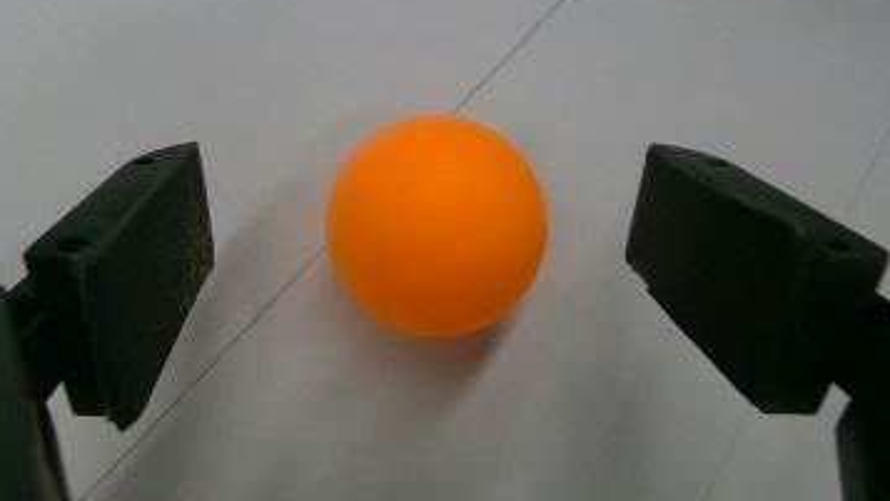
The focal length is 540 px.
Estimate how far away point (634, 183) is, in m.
0.134
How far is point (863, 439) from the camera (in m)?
0.061
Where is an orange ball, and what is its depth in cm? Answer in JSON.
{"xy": [435, 225], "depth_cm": 8.4}
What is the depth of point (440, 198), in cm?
8.4
